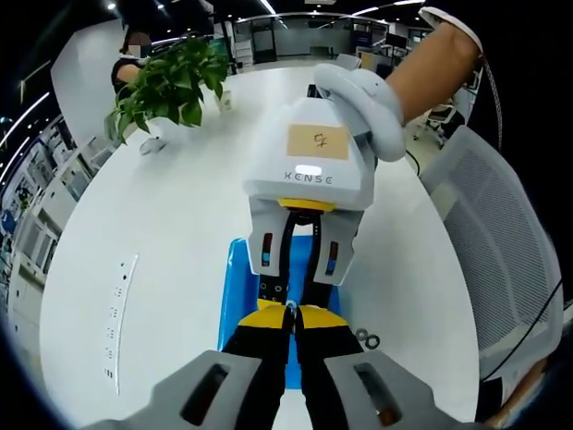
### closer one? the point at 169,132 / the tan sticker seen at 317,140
That would be the tan sticker seen at 317,140.

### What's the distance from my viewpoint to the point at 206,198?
35.9 cm from the camera.

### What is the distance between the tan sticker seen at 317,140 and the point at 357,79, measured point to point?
Best guess: 3.5 cm.

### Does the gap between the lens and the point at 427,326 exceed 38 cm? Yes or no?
No

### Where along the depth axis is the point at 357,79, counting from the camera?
The camera is 6.7 cm from the point at 357,79.

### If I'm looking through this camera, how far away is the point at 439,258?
The point at 439,258 sits about 23.4 cm away.

